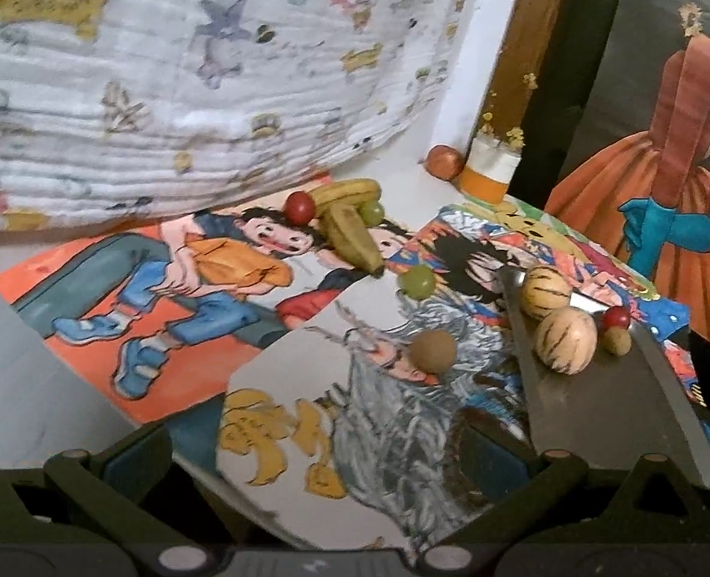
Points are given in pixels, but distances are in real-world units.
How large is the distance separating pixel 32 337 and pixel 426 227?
1.378ft

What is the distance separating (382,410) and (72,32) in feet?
0.82

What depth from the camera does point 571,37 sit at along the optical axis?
80.4 centimetres

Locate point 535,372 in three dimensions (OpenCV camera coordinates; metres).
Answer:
(0.125, 0.056, 0.290)

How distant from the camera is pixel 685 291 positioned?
0.86 metres

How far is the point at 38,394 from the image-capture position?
16.2cm

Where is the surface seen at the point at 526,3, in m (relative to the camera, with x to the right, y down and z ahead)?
(0.316, -0.510, 0.649)

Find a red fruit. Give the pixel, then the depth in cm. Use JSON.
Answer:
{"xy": [299, 205], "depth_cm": 39.8}

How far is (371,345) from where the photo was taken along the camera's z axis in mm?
277

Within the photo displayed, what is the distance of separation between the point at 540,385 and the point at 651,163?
2.673ft

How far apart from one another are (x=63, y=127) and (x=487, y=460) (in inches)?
9.64

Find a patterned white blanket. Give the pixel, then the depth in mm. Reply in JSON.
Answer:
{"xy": [97, 47], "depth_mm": 184}

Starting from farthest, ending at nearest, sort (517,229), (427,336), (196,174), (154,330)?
(517,229) > (196,174) > (427,336) > (154,330)

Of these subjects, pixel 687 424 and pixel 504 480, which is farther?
pixel 687 424

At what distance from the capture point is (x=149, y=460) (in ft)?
0.36

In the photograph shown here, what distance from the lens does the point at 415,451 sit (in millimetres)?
205

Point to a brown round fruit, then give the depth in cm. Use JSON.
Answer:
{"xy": [433, 351], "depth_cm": 26.5}

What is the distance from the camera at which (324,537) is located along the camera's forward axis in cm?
14.9

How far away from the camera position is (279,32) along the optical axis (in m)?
0.29

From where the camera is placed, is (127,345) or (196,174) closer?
(127,345)
